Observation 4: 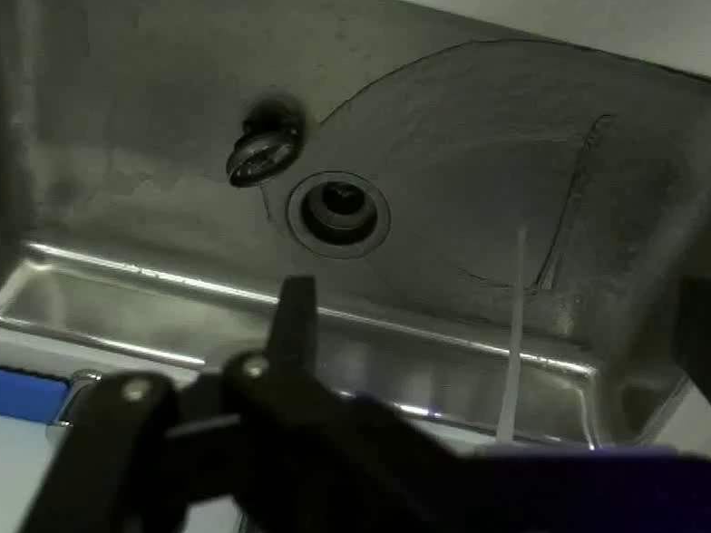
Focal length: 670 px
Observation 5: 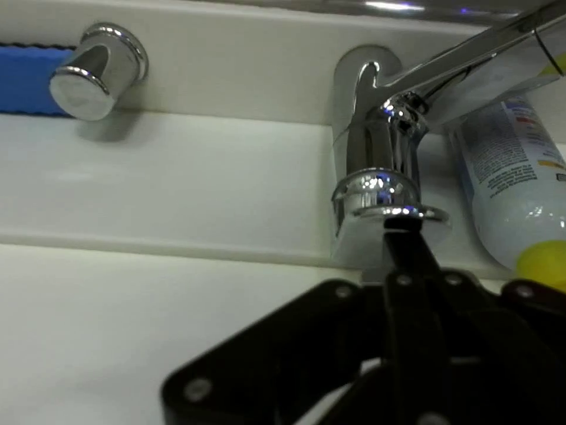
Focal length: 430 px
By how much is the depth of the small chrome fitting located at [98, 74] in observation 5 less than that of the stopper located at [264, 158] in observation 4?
35.7 cm
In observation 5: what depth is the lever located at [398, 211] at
22.1 cm
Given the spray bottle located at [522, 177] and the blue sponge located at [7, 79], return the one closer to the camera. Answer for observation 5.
the spray bottle
